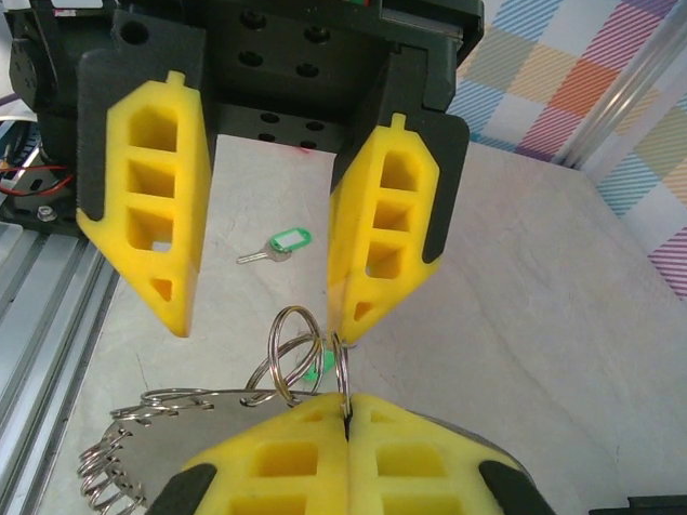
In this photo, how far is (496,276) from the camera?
0.502m

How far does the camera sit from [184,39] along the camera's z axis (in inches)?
3.91

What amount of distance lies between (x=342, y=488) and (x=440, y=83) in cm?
9.9

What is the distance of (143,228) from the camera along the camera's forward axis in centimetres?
10.6

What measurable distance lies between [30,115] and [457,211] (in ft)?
1.648

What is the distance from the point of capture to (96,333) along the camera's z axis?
308 millimetres

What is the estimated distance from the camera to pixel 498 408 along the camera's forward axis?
0.375 m

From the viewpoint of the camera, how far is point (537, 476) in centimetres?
34.2

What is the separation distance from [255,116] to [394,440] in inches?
4.32

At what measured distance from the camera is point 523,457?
350mm

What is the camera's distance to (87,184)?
0.096 meters

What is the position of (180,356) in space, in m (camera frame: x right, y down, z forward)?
(-0.122, 0.074, 0.314)

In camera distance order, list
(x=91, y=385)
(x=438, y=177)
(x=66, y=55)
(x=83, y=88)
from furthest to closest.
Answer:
(x=66, y=55)
(x=91, y=385)
(x=438, y=177)
(x=83, y=88)

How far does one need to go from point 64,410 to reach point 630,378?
523 mm

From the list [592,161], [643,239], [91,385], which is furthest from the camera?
[592,161]

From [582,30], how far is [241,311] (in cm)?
69.0

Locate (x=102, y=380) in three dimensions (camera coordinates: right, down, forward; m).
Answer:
(-0.164, 0.084, 0.285)

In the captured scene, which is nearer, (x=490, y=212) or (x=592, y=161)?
(x=490, y=212)

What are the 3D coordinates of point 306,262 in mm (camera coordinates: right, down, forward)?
(-36, 5, 421)

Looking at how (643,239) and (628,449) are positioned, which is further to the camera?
(643,239)

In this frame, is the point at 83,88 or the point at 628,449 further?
the point at 628,449

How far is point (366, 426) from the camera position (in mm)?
75

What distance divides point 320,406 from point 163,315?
0.048 m
